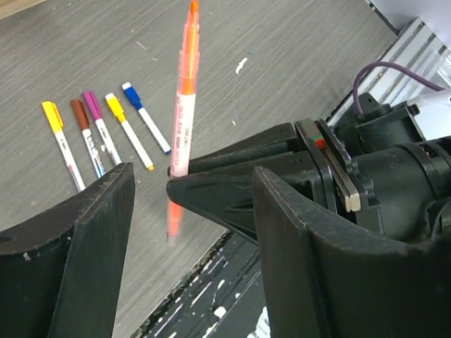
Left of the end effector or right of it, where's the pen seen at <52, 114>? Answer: left
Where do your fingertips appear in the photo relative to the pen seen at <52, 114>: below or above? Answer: below
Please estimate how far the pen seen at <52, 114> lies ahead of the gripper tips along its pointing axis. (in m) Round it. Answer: 0.22
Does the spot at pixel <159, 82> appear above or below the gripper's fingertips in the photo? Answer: above
